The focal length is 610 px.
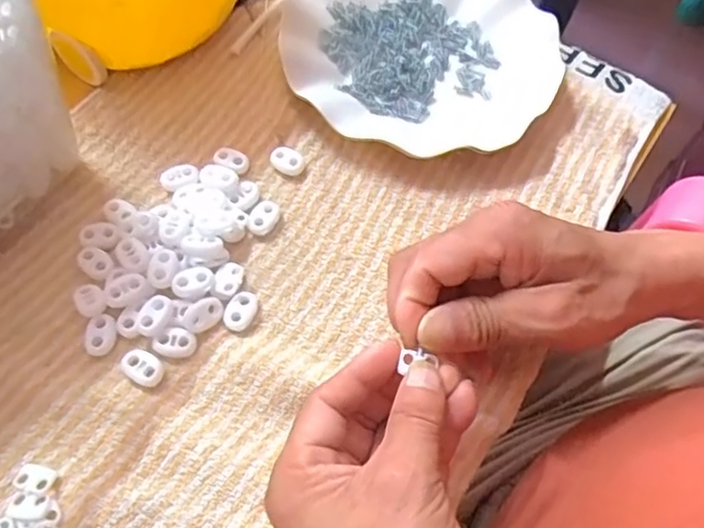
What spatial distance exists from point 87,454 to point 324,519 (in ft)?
0.44

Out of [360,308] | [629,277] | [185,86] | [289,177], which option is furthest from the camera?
[185,86]

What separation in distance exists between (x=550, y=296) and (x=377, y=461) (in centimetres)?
10.3

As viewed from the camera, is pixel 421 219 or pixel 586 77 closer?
pixel 421 219

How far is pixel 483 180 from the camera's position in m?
0.38

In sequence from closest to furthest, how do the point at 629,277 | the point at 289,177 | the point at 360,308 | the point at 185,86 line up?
1. the point at 629,277
2. the point at 360,308
3. the point at 289,177
4. the point at 185,86

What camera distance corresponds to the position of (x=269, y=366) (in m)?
0.31

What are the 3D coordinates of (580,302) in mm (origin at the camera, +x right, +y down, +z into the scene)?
(100, 17, 266)

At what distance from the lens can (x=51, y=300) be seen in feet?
1.08

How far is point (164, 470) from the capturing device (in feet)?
0.95

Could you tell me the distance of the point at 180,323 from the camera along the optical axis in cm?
31.9

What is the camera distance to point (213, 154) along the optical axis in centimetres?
37.9

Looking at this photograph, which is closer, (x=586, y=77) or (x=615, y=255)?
(x=615, y=255)

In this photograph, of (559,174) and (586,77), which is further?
(586,77)

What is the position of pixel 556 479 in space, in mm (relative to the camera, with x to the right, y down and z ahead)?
(94, 99, 280)

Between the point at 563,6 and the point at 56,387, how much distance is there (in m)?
1.13

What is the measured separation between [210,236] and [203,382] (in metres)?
0.08

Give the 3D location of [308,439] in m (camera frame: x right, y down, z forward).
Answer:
(-0.018, 0.072, 0.251)

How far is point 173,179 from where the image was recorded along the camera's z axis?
36.1 cm

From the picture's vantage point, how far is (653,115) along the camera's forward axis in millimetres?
416

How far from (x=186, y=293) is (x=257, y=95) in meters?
0.15

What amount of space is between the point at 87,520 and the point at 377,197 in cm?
22.7

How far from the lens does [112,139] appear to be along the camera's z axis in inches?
14.99
